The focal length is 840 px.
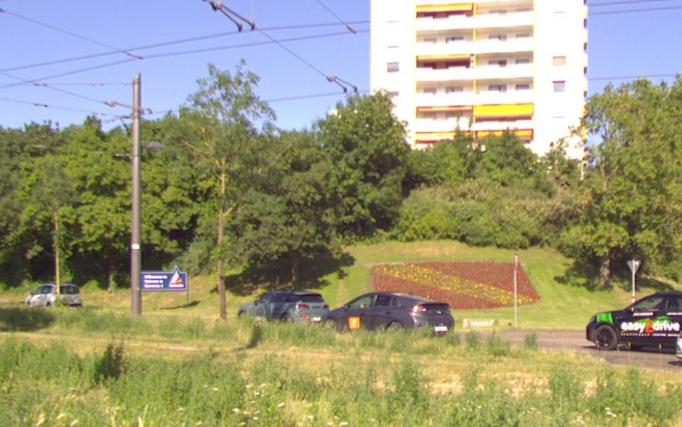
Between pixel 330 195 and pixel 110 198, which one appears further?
pixel 110 198

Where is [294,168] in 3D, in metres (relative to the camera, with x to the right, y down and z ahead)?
(-2.45, -2.31, 46.10)

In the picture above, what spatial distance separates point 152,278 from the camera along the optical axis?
1822 inches

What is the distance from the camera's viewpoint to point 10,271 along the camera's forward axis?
73.4 meters

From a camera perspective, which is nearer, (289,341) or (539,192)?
(289,341)

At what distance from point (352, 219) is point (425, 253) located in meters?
5.02

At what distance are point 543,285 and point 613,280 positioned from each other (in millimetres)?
5294

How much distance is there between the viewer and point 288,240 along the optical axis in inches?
1736

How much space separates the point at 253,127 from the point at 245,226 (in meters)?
17.2

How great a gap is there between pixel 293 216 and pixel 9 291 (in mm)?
31628

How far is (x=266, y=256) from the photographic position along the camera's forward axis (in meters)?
43.4

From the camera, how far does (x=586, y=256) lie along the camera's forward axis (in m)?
50.9

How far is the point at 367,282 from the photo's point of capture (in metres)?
48.4

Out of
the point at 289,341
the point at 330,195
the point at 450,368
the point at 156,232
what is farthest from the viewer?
the point at 156,232

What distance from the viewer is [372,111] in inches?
2080

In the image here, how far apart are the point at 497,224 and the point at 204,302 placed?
1858 centimetres

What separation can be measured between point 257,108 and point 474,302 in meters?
21.6

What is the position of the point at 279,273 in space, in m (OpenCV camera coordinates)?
(-3.65, 3.54, 51.82)

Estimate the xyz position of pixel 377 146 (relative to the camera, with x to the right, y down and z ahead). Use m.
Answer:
(2.32, -3.96, 51.79)

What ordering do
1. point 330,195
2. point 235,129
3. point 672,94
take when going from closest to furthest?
point 235,129
point 330,195
point 672,94

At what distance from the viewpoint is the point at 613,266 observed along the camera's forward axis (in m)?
50.9

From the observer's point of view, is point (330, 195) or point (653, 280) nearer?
point (330, 195)

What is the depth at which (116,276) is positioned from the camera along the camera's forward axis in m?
59.6
